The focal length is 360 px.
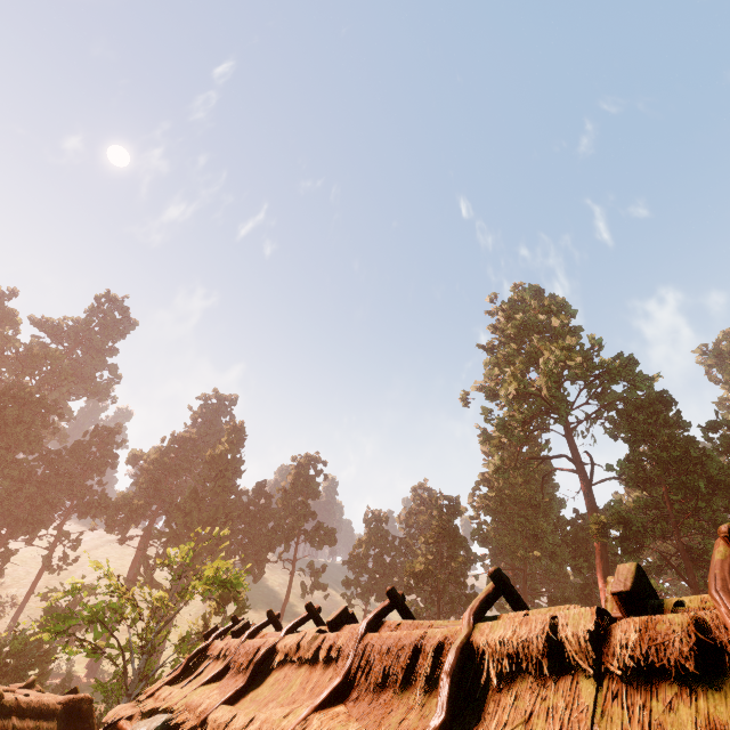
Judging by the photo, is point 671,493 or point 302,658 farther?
point 671,493

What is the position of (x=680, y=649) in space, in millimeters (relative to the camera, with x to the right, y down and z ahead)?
(1765, 1593, 2043)

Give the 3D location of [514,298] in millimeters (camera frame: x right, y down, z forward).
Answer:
(21574, -9598, 52500)

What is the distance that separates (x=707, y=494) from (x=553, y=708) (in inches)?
1388

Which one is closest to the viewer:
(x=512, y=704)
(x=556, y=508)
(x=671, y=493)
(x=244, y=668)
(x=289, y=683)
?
(x=512, y=704)

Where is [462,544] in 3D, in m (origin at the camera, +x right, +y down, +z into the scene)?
(10.81, 19.92, 40.47)

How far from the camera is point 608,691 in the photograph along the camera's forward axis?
7.20 ft

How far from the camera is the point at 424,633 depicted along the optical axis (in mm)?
3850

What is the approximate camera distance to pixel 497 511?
44.8 meters

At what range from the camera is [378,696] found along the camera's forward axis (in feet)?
11.3

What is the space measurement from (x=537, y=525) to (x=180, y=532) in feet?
152

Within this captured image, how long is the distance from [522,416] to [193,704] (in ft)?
118

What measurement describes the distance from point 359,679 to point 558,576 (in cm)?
5082

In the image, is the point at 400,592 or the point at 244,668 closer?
the point at 400,592

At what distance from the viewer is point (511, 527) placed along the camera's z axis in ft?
141

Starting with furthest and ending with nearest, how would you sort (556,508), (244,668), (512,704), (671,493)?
(556,508) > (671,493) > (244,668) > (512,704)

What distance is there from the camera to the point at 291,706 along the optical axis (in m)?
4.05

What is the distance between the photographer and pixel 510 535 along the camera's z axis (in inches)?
1809

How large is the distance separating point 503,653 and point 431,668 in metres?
0.88

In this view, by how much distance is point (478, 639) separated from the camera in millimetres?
3045

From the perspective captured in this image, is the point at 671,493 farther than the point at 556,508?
No

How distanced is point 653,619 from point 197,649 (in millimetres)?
9114

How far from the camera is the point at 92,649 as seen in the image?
18.9m
